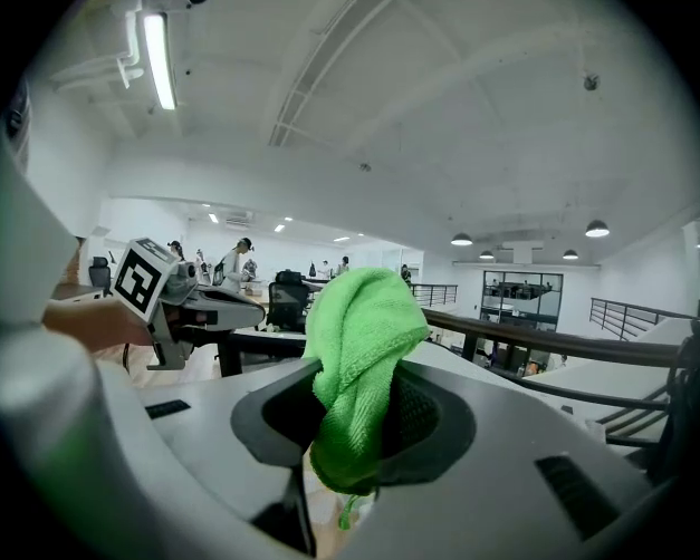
Q1. Of point (x=269, y=152) and point (x=440, y=136), which one is farther from the camera?
A1. Point (x=269, y=152).

Q2. point (x=294, y=274) further from lens than point (x=280, y=176)
A2. No.

Q3. what's the real distance point (x=294, y=274) to point (x=269, y=152)
A3. 2.48 metres.

Q4. Point (x=299, y=329) and point (x=307, y=301): distance?
A4. 0.36 metres.

Q5. Distance of point (x=479, y=175) from the lens?
A5. 2.74 metres.

Q6. Judging from the image, how far is point (x=479, y=175) from point (x=280, y=176)?
A6. 4.11 metres.

Q7. Depth reading at point (x=307, y=301)?
A7. 2.11 metres.

Q8. Let me know the depth of point (x=299, y=329).
A8. 2.02 metres.

